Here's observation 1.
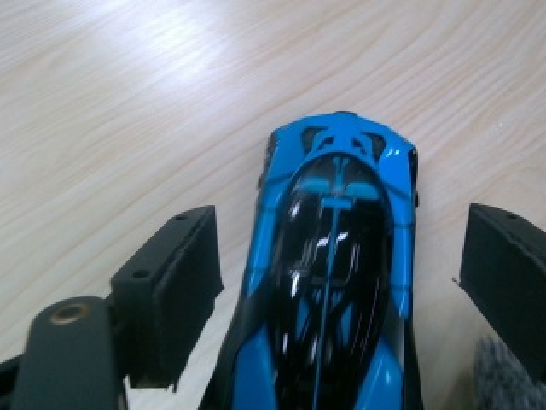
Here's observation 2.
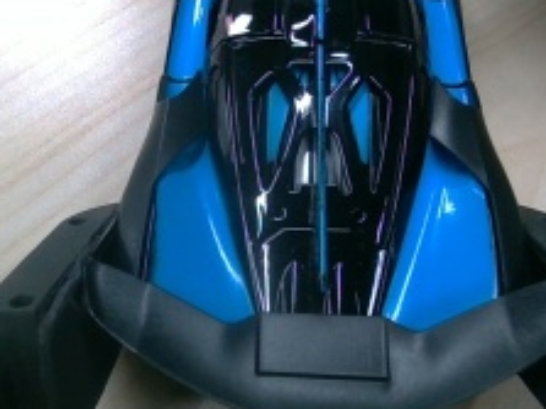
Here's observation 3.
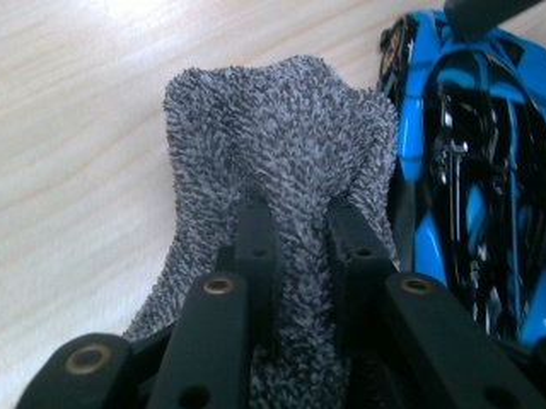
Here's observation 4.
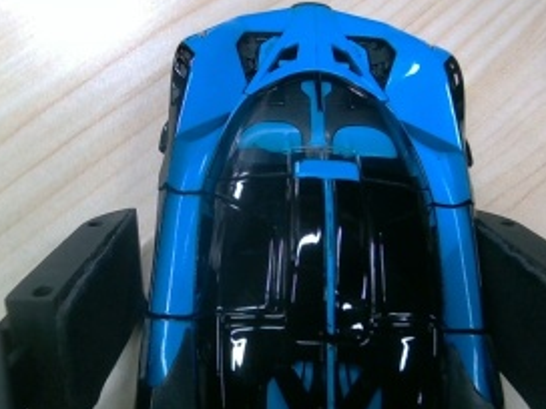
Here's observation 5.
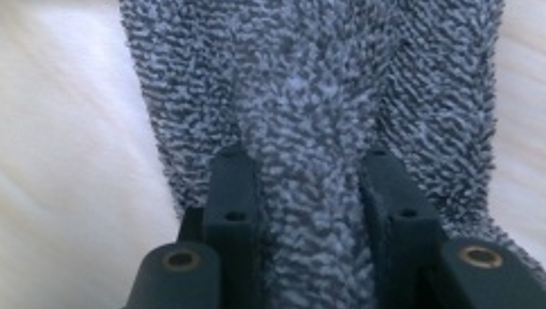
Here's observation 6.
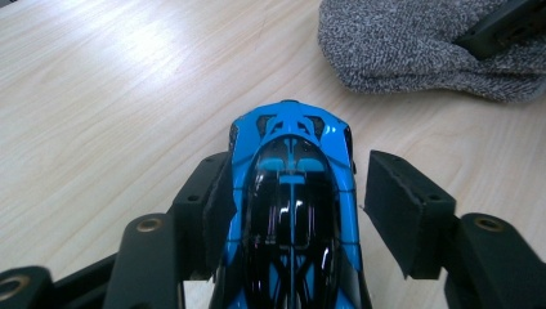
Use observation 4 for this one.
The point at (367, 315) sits 3 inches from the camera.
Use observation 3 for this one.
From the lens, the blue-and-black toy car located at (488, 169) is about 4 inches away.
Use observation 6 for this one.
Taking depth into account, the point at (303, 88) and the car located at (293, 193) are 4 inches apart.
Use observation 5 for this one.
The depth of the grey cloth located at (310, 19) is 4 inches.
